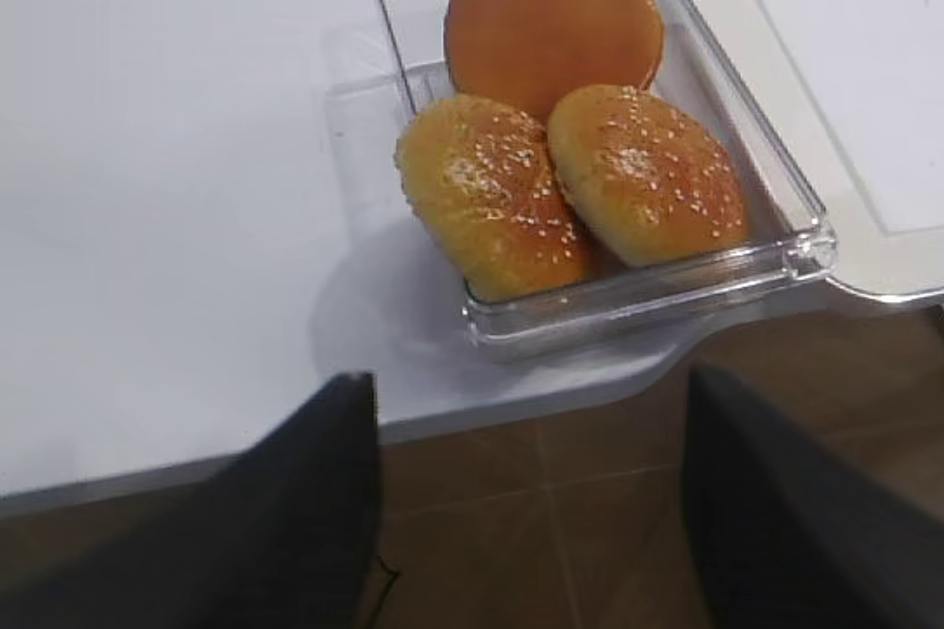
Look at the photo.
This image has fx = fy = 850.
[request] What lateral correction lines the TCP up with the smooth brown bun @ (x=553, y=19) in inches?
[reply] right 0.5 inches
[request] How far does the hand have to reach forward to get level with the smooth brown bun @ (x=553, y=19) in inches?
[reply] 8.4 inches
[request] Per the end effector's camera, does it need to go up or down to point at the smooth brown bun @ (x=553, y=19)?
[reply] up
